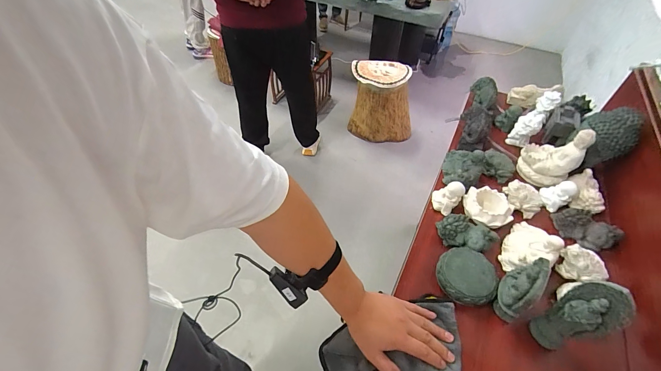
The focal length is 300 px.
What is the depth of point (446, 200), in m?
0.677
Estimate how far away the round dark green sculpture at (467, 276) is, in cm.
58.1
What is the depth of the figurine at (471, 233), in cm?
64.2
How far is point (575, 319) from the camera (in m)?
0.448
